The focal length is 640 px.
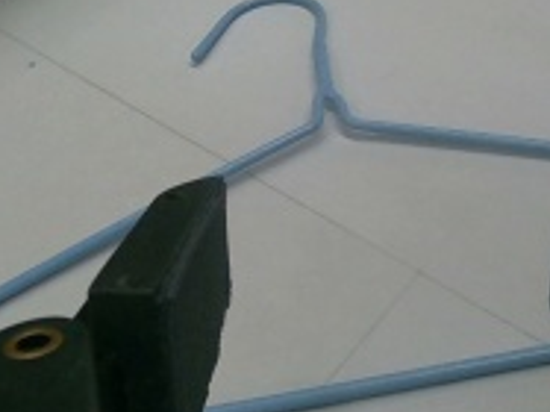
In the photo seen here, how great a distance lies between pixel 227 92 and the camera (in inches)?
10.31

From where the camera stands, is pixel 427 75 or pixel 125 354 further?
pixel 427 75

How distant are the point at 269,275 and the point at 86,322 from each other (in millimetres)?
129

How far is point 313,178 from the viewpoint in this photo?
224mm

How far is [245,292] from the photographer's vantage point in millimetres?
198

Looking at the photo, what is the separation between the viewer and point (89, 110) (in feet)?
0.89

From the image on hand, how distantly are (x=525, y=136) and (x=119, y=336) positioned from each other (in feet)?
0.60

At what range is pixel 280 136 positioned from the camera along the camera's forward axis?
0.24 metres

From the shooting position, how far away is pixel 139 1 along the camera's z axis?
0.32 metres

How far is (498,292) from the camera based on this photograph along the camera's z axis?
0.597 ft

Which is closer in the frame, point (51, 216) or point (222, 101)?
point (51, 216)

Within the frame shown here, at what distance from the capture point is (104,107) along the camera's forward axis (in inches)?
10.62

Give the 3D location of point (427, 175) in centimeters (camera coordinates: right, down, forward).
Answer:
(5.3, -1.1, 21.6)

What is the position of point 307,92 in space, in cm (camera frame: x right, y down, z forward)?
(1.3, -4.5, 25.4)

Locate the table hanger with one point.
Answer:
(536, 151)

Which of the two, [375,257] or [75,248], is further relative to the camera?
[75,248]

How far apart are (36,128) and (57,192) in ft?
0.14

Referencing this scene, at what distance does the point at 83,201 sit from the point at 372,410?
0.423 ft
